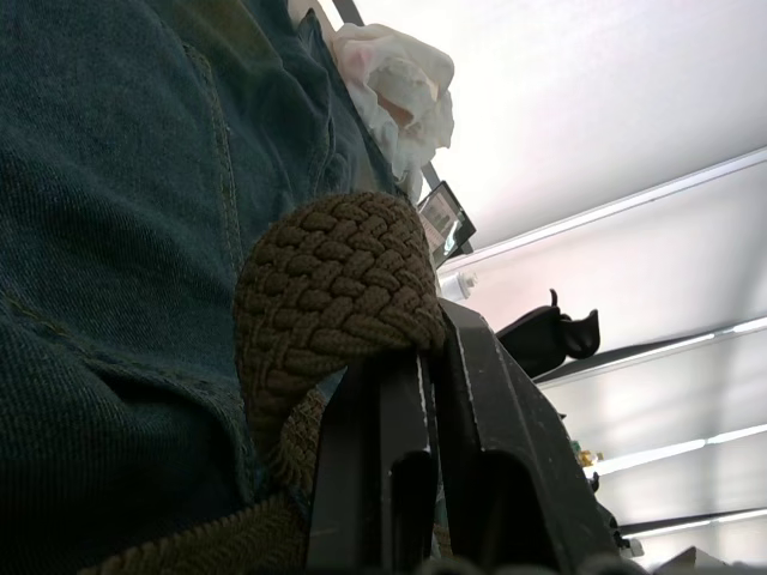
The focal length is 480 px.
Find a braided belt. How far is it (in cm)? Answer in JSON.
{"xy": [337, 289], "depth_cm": 7.5}
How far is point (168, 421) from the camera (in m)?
0.119
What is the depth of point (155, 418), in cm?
11.6
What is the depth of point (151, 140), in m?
0.171
